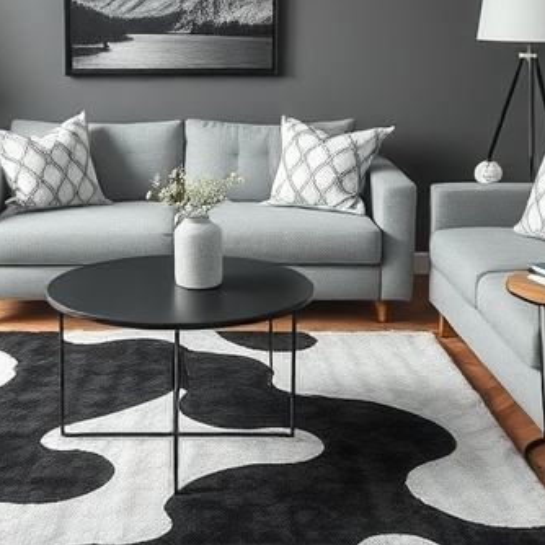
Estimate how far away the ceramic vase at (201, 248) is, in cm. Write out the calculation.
Opposite edges: (199, 216), (199, 291)
Real span ≈ 21.9 cm
Span in the image = 291 − 216 = 75 px
Focal length ≈ 1200 px
Depth = focal length × real span ÷ span in the image = 1200 × 21.9 ÷ 75 = 350.4 cm
